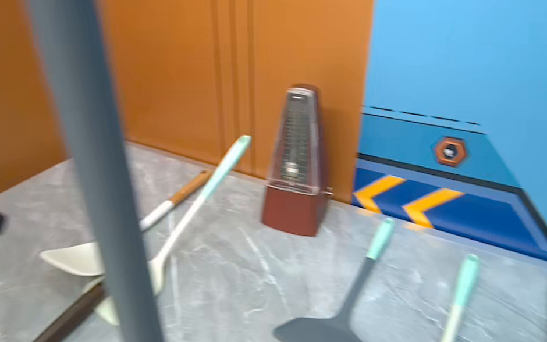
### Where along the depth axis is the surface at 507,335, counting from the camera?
about 46.0 cm

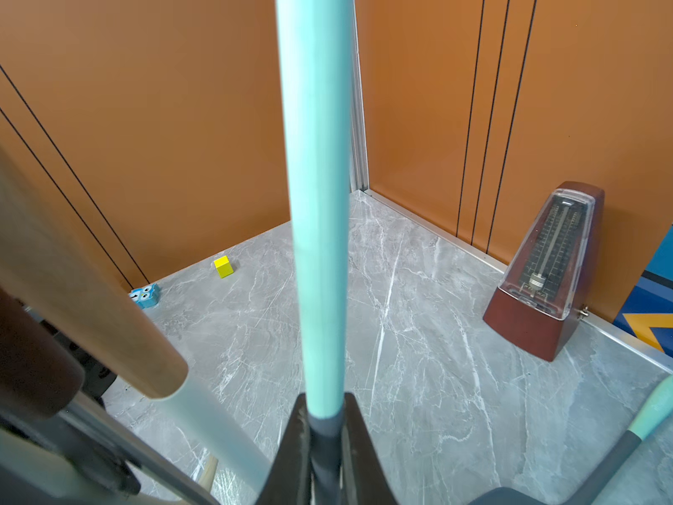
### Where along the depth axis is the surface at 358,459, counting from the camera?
about 7.0 cm

